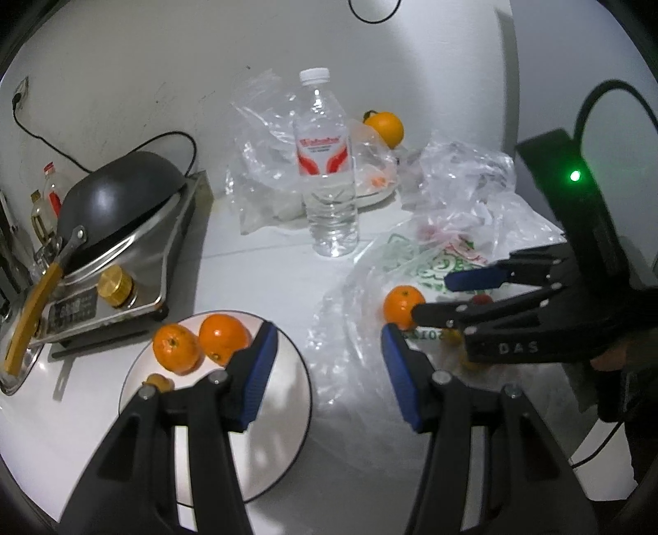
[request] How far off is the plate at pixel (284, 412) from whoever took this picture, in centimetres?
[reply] About 16.4 centimetres from the camera.
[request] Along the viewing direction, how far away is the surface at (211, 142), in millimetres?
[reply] Approximately 496 millimetres.
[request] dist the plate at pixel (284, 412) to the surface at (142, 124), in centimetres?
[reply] It's about 64.7 centimetres.
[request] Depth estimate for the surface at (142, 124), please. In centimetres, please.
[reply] Maybe 40.5 centimetres.
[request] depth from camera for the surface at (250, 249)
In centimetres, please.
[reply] Looks like 36.0 centimetres.
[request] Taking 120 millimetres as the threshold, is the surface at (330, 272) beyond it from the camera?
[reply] yes
